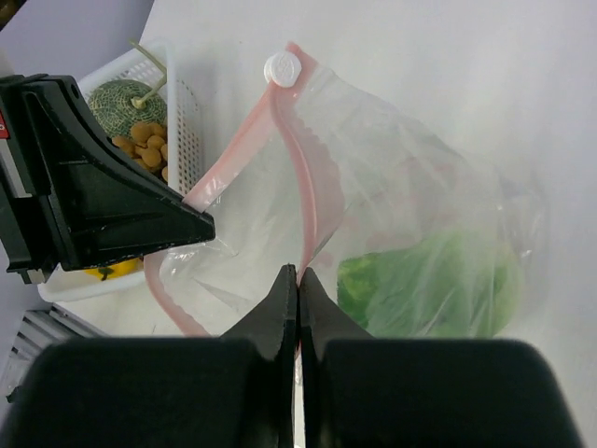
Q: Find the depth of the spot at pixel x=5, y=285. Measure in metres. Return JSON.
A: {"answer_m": 0.656}
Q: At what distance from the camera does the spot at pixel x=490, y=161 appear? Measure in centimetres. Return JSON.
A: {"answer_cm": 38.2}
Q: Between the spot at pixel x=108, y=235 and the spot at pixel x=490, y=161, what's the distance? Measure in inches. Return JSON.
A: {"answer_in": 14.3}
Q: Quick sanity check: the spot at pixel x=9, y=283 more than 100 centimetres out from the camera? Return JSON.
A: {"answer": false}
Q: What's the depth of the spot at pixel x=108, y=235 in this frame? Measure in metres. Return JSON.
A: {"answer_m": 0.214}
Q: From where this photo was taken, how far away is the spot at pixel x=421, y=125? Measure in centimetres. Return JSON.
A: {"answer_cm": 42.2}
